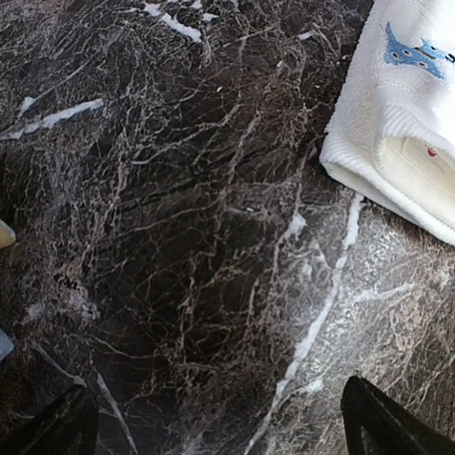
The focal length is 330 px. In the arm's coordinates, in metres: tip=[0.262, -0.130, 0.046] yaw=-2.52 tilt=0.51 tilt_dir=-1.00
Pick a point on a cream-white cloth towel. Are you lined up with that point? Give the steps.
Cream-white cloth towel: pixel (425, 137)
Spot straight below the gripper: (218, 367)
Error right in the picture ≈ 0.073 m
Error up in the picture ≈ 0.084 m
Picture right, in the arm's axes = (cos(yaw), sin(yaw)) = (cos(-2.52), sin(-2.52)) = (-0.813, -0.582)
Picture up, in the arm's axes = (-sin(yaw), cos(yaw)) = (0.582, -0.813)
Move = error right × picture right + error up × picture up = 0.073 × (-0.813, -0.582) + 0.084 × (0.582, -0.813) = (-0.010, -0.111) m
Goal = tip + move = (0.262, -0.130) + (-0.010, -0.111) = (0.252, -0.241) m
Distance to move = √((-0.010)² + (-0.111)²) = 0.111 m
Lined up (within 0.02 m)? 0.111 ≥ 0.02, so no
